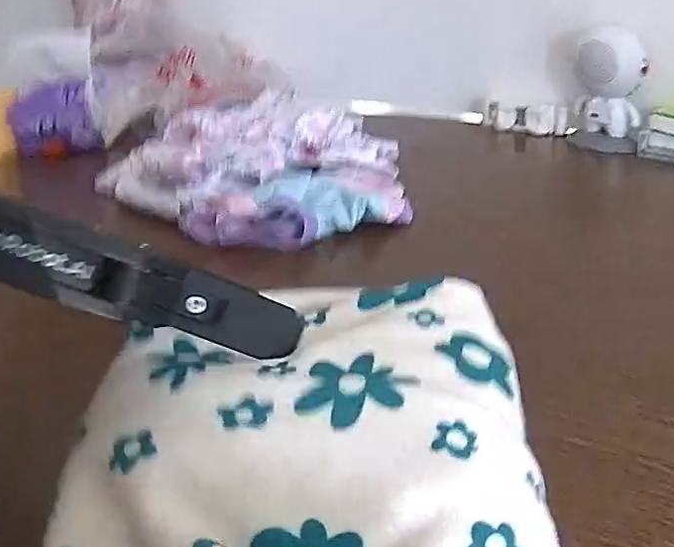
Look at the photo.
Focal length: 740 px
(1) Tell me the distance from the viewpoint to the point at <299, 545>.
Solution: about 0.159 metres
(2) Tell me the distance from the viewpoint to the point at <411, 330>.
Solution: about 0.224 metres
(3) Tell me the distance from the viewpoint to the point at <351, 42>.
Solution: about 0.914 metres
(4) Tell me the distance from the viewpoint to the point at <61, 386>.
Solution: about 0.329 metres
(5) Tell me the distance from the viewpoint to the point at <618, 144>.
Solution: about 0.720 metres
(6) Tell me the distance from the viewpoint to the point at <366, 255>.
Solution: about 0.461 metres
